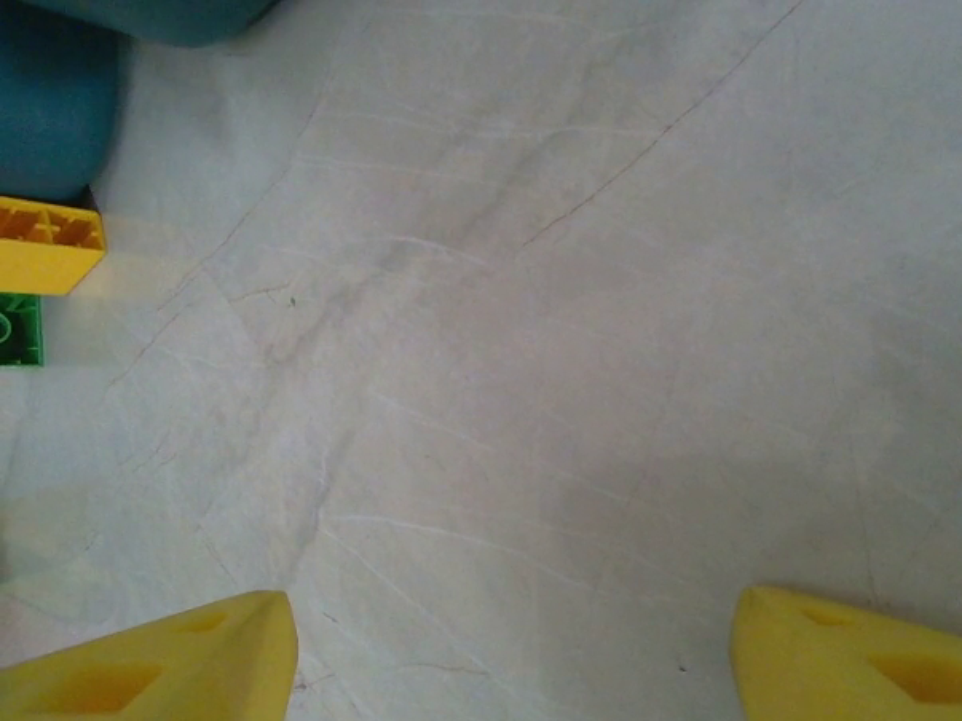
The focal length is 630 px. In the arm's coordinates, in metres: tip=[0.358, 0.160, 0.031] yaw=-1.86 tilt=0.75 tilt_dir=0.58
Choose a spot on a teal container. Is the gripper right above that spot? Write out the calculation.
Teal container: pixel (58, 63)
Going straight down, the gripper lands at: (578, 585)
Error right in the picture ≈ -0.152 m
Error up in the picture ≈ 0.127 m
Picture right, in the arm's axes = (cos(yaw), sin(yaw)) = (cos(-1.86), sin(-1.86)) = (-0.285, -0.958)
Picture up, in the arm's axes = (-sin(yaw), cos(yaw)) = (0.958, -0.285)
Move = error right · picture right + error up · picture up = -0.152 · (-0.285, -0.958) + 0.127 · (0.958, -0.285) = (0.165, 0.109) m
Goal = tip + move = (0.358, 0.160) + (0.165, 0.109) = (0.523, 0.269) m
Length of the move = √(0.165² + 0.109²) = 0.198 m
Lined up (within 0.02 m)? 0.198 ≥ 0.02, so no
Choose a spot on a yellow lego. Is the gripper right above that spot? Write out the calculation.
Yellow lego: pixel (51, 243)
Going straight down, the gripper lands at: (578, 585)
Error right in the picture ≈ -0.177 m
Error up in the picture ≈ 0.081 m
Picture right, in the arm's axes = (cos(yaw), sin(yaw)) = (cos(-1.86), sin(-1.86)) = (-0.285, -0.958)
Picture up, in the arm's axes = (-sin(yaw), cos(yaw)) = (0.958, -0.285)
Move = error right · picture right + error up · picture up = -0.177 · (-0.285, -0.958) + 0.081 · (0.958, -0.285) = (0.128, 0.146) m
Goal = tip + move = (0.358, 0.160) + (0.128, 0.146) = (0.486, 0.306) m
Length of the move = √(0.128² + 0.146²) = 0.194 m
Lined up (within 0.02 m)? 0.194 ≥ 0.02, so no
